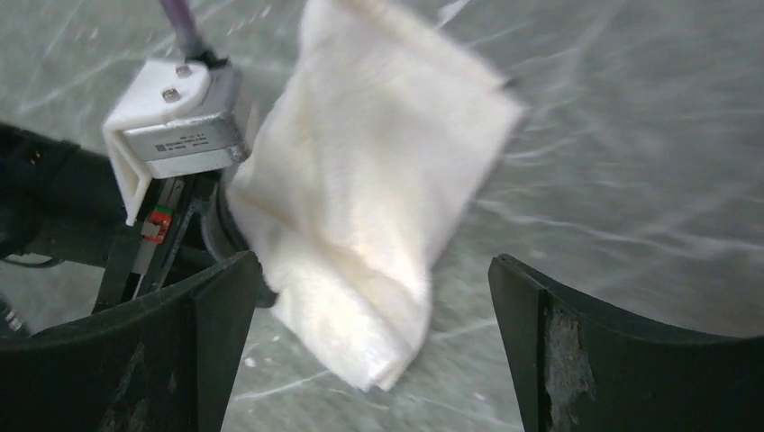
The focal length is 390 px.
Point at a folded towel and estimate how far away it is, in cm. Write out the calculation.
Pixel: (369, 180)
Edges: (293, 332), (430, 24)
Size in pixels = sqrt((430 - 293)^2 + (332 - 24)^2) = 337 px
True size: about 21.9 cm
Depth = focal length * true size / size in pixels = 390 * 21.9 / 337 = 25.3 cm
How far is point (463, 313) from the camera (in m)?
0.274
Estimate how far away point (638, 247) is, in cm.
25.7
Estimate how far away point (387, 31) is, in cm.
24.7
